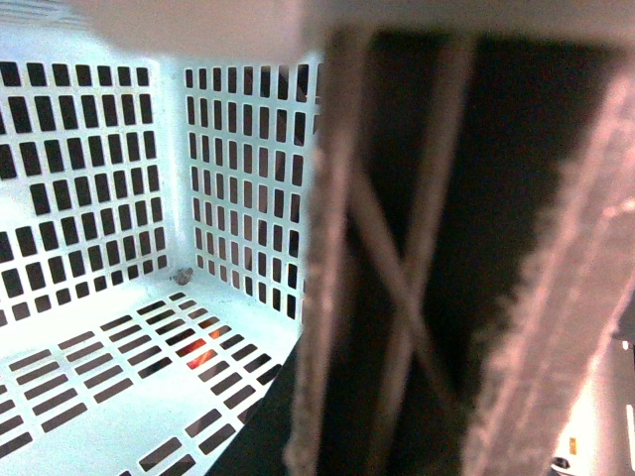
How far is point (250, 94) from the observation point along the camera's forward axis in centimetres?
27.1

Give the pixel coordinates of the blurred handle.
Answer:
[397,278]

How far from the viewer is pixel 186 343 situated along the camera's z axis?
0.30 m

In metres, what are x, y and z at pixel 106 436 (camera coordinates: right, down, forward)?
(-0.123, 0.113, 0.229)

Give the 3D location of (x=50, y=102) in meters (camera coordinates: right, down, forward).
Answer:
(-0.167, -0.088, 0.245)

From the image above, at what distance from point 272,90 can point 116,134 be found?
118mm

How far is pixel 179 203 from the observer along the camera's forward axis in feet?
1.10

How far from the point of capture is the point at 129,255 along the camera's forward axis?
1.057 ft

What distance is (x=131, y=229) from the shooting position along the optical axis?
1.038ft

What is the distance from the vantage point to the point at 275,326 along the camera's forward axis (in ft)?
1.03

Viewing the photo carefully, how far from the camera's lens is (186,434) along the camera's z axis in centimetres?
23.4

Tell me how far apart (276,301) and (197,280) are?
79 mm

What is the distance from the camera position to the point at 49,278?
27.9 centimetres

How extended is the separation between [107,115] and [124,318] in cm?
15.4
